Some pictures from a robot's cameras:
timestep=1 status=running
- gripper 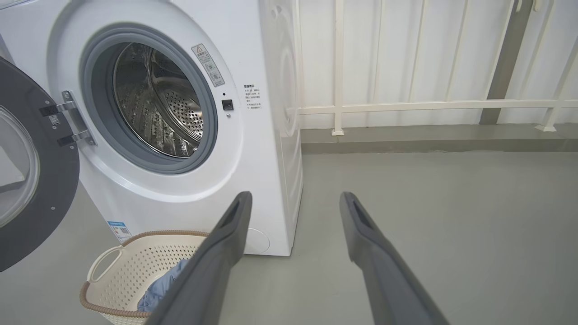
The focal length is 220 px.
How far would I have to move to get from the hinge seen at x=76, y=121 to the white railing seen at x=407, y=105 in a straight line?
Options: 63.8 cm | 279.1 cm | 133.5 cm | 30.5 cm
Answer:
133.5 cm
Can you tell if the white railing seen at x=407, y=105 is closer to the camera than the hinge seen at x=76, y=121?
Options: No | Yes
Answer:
No
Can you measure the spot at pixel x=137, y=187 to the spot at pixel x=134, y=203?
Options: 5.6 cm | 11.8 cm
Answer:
5.6 cm
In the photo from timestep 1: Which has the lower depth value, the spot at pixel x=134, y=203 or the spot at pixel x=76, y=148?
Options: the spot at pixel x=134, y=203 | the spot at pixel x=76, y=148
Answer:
the spot at pixel x=76, y=148
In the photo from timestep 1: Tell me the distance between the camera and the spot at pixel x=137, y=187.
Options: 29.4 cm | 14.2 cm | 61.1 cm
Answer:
61.1 cm
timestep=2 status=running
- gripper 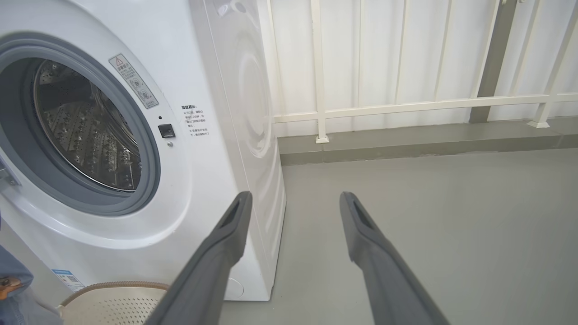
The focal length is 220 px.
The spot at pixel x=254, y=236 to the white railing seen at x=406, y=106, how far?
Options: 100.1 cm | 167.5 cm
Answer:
100.1 cm
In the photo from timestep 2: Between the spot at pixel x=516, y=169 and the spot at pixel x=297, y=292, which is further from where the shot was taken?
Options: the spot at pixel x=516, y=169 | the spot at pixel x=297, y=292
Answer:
the spot at pixel x=516, y=169
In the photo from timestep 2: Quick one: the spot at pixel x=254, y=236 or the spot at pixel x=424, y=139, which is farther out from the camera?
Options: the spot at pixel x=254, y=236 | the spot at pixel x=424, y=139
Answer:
the spot at pixel x=424, y=139
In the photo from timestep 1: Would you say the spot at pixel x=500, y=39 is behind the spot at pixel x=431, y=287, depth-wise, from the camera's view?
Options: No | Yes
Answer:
Yes
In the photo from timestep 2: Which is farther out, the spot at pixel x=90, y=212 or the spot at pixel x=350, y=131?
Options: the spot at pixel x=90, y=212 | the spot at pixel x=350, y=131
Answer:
the spot at pixel x=350, y=131
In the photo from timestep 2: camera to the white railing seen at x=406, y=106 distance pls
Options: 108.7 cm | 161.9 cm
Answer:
108.7 cm
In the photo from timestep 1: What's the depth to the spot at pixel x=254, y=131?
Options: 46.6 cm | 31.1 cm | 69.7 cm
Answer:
46.6 cm
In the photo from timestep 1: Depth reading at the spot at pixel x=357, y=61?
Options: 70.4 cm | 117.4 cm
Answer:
117.4 cm
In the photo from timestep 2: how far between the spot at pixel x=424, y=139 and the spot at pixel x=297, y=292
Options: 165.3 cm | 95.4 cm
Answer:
95.4 cm
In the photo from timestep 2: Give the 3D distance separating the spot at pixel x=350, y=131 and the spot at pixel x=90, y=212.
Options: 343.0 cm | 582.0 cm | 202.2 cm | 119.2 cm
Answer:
119.2 cm
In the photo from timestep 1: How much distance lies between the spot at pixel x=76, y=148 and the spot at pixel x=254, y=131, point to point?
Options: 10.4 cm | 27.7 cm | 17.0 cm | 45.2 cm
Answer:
45.2 cm
